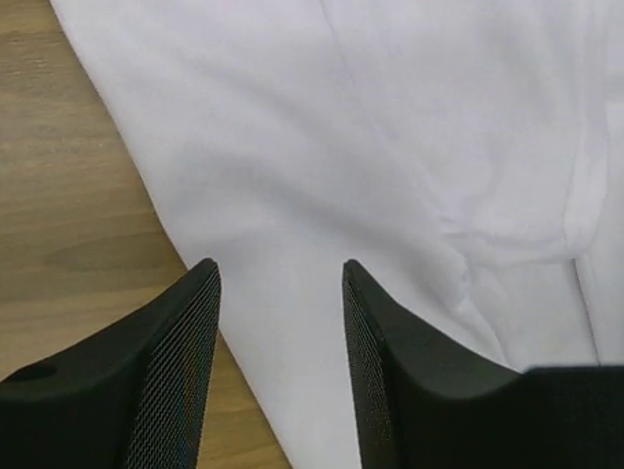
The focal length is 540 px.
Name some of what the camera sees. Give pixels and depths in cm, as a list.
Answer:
- white t-shirt (448, 74): 20.9 cm

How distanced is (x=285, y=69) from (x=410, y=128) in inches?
2.14

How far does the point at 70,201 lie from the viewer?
19.1cm

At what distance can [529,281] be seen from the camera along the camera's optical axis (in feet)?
0.771

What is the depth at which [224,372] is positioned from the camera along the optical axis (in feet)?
0.710

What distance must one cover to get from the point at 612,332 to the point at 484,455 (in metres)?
0.240

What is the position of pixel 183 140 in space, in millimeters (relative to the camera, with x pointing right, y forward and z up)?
(-47, 194, 34)

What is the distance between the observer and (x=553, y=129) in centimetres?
22.2

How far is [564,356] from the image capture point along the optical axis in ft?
0.810

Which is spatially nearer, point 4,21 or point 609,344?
point 4,21

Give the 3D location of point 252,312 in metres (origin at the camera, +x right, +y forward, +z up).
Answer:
(-0.024, 0.212, -0.030)

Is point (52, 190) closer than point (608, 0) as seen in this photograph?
Yes

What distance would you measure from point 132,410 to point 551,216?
0.205m

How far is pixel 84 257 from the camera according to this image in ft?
0.644

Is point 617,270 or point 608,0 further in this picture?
point 617,270

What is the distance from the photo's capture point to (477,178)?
22.1 cm

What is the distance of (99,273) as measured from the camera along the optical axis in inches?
7.81

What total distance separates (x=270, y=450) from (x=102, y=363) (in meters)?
0.167
